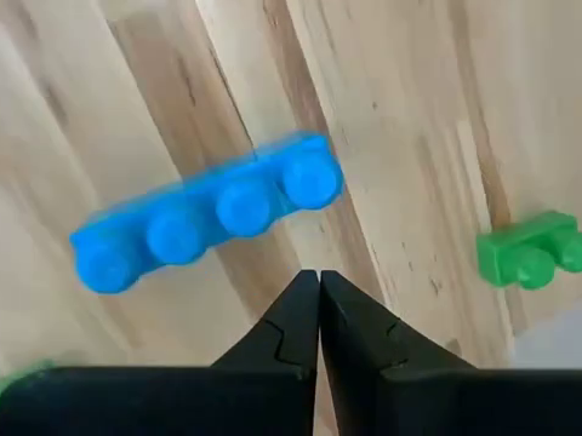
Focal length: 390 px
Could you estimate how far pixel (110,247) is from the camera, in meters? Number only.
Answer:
0.161
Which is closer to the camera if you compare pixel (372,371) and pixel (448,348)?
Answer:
pixel (372,371)
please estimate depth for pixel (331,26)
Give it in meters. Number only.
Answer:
0.211
